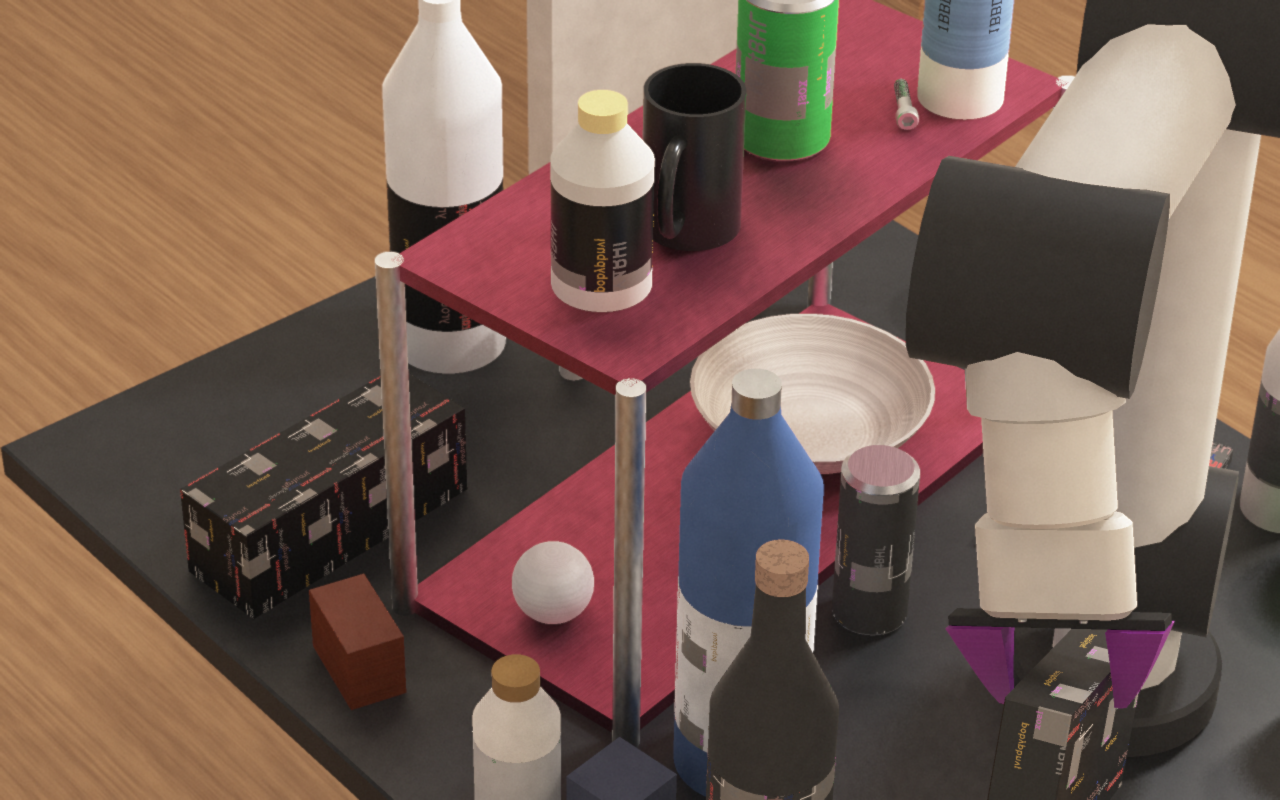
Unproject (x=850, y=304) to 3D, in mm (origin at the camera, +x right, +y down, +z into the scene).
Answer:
(169, -77, 2382)

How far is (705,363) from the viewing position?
222.8 cm

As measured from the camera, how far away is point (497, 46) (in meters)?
4.012

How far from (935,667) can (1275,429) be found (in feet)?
1.003

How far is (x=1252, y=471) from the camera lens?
2152 millimetres

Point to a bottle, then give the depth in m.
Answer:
(516,736), 1.845 m

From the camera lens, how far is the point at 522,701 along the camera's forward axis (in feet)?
6.038

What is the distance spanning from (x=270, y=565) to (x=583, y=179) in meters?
0.417

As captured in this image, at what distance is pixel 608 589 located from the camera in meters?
2.084

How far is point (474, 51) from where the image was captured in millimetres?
2170

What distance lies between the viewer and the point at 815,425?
7.314 feet

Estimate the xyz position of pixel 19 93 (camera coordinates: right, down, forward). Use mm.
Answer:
(-815, -403, 3900)

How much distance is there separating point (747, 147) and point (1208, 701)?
482 millimetres

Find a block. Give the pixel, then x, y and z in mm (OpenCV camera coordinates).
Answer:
[358, 641], at (-188, 161, 1978)

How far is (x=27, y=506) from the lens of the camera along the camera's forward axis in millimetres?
3227

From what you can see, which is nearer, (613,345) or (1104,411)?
(1104,411)

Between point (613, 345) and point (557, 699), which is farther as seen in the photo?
point (557, 699)

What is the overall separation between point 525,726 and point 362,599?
0.215 meters

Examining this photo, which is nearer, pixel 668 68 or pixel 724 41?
pixel 668 68
